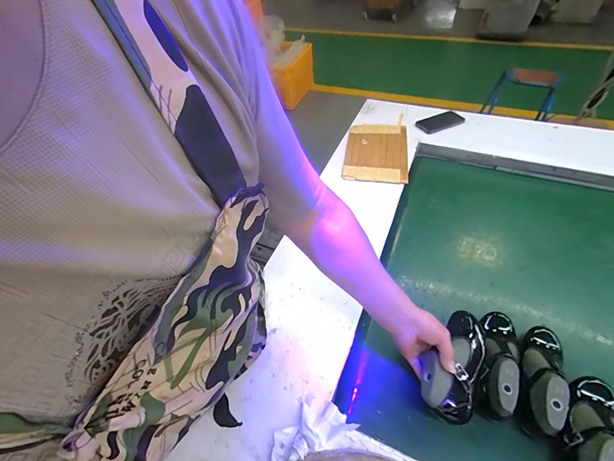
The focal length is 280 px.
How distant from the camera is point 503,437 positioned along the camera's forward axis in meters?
0.492

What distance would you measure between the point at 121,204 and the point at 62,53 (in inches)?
2.75

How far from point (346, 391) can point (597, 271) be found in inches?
25.94

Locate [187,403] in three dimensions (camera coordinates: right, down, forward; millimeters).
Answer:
(-104, 150, 246)

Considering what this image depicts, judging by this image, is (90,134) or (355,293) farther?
(355,293)

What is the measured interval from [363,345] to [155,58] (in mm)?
613

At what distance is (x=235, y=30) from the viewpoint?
0.207m

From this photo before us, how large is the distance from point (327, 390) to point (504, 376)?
30.3 cm

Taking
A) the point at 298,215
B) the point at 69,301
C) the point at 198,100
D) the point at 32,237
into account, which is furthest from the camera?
the point at 298,215

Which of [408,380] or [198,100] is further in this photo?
[408,380]

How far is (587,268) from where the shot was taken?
26.62 inches

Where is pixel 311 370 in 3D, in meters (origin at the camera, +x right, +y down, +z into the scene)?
(0.008, 0.259, 0.527)

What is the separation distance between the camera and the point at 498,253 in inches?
28.38

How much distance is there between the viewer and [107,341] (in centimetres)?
18.3

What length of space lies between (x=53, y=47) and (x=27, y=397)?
0.566 ft

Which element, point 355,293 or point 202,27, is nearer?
point 202,27

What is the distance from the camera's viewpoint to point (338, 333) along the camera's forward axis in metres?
0.571

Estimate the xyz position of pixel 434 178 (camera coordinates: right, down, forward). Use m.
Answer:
(0.426, -0.174, 0.949)

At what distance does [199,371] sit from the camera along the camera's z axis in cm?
27.4

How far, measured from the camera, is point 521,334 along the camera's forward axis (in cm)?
58.6

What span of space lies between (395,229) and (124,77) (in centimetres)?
73.8

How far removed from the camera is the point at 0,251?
0.383 ft

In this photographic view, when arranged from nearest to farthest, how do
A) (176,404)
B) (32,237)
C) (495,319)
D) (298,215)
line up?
(32,237) < (176,404) < (298,215) < (495,319)
